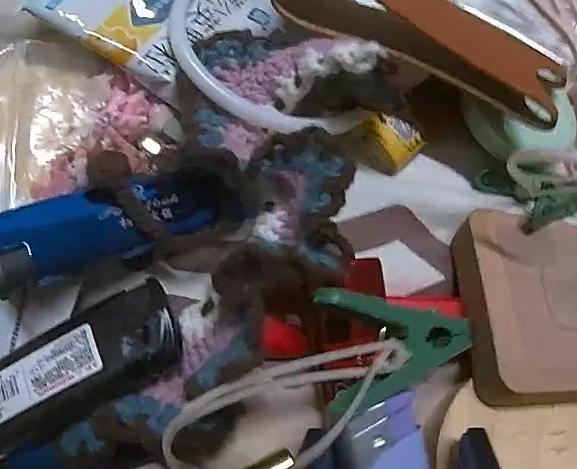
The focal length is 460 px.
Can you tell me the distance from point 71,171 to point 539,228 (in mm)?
148

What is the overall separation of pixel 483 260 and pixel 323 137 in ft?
0.196

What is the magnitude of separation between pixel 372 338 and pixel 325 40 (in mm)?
90

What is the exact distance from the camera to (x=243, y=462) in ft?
0.387

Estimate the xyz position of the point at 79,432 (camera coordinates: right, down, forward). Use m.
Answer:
(-0.059, 0.048, 0.106)

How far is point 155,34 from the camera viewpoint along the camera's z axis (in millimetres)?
132

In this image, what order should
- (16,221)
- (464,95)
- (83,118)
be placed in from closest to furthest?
(16,221)
(83,118)
(464,95)

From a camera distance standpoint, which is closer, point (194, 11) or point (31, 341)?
point (31, 341)

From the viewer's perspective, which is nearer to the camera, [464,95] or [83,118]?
[83,118]

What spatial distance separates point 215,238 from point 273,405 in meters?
0.050

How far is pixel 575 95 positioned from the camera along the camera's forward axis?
0.155 m

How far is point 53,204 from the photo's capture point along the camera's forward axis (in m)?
0.112

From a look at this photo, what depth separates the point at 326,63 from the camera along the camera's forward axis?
12.9 cm

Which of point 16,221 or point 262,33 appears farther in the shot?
point 262,33

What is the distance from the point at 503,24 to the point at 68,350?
0.206m

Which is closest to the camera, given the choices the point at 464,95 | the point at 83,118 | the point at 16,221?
the point at 16,221

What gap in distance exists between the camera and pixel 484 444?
95mm

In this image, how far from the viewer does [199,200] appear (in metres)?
0.127

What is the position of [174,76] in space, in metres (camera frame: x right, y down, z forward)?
(-0.036, -0.048, 0.131)

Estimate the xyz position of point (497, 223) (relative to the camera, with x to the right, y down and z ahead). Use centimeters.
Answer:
(6.7, -0.5, 13.8)

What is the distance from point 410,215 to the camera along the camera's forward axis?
150 millimetres

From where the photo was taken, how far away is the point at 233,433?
0.122m

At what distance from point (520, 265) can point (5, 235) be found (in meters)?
0.148
